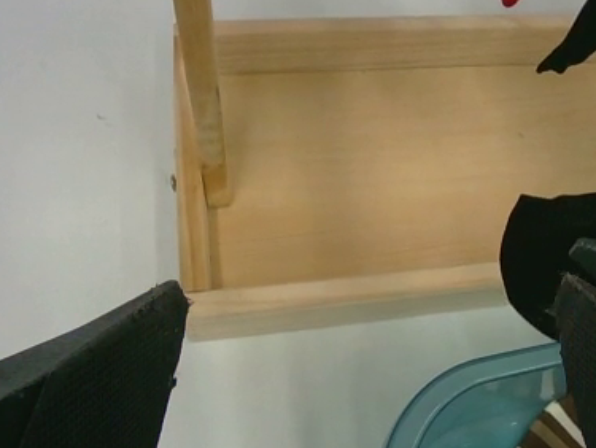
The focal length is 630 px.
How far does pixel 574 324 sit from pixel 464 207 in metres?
0.36

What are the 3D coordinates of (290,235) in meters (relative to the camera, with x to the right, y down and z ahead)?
(-0.005, 0.009, 0.459)

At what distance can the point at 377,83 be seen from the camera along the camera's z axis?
52.7 cm

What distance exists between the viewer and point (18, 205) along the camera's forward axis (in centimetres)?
46.7

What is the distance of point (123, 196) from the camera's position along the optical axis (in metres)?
0.47

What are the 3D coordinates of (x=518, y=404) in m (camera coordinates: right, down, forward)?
(0.144, 0.118, 0.393)

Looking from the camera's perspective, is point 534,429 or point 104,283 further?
point 104,283

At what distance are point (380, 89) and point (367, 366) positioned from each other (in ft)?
0.77

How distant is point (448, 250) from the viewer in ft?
1.50

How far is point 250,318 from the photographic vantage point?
39.8 cm

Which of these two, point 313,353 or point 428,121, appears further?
point 428,121

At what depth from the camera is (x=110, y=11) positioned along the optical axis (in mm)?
554

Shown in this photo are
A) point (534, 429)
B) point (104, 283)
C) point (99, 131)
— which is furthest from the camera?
point (99, 131)

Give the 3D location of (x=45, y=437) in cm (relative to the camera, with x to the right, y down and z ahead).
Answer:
(-3.6, 3.0, 9.3)

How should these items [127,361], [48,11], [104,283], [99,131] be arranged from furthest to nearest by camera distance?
[48,11]
[99,131]
[104,283]
[127,361]

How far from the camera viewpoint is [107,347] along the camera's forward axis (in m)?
0.11

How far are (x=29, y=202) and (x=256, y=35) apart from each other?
0.678 ft

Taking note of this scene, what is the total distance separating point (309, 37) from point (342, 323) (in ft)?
0.74

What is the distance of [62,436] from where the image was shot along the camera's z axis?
98mm

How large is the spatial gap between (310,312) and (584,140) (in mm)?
291

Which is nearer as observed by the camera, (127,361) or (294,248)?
(127,361)

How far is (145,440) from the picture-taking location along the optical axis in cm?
12.9

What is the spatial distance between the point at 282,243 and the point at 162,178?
105 millimetres
